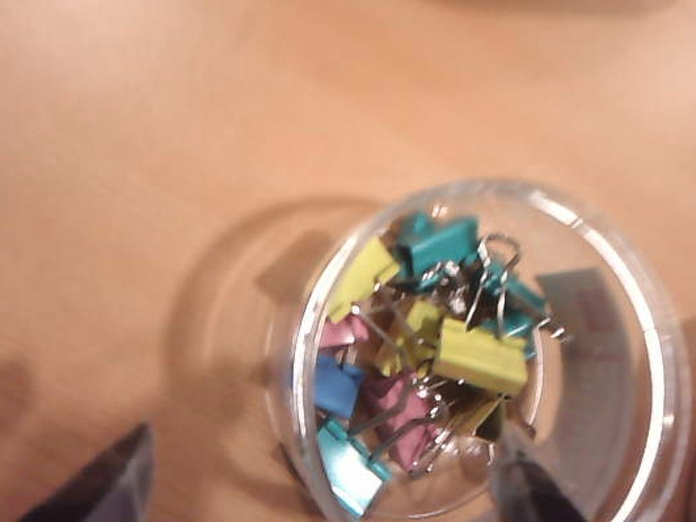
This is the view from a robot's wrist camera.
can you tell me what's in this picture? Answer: a clear round container of colorful binder clips sits on a light wooden table, with two dark gripper tips showing at the bottom.
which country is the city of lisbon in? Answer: portugal
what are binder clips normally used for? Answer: holding sheets of paper together
Find the distance between the clips located at (476, 354) and the camera. Give it in cm. Number only. Answer: 16.9
Width across the clips located at (476, 354), please. Give it in cm. Number only. Answer: 1.6
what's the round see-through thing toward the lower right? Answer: it's a clear plastic container.
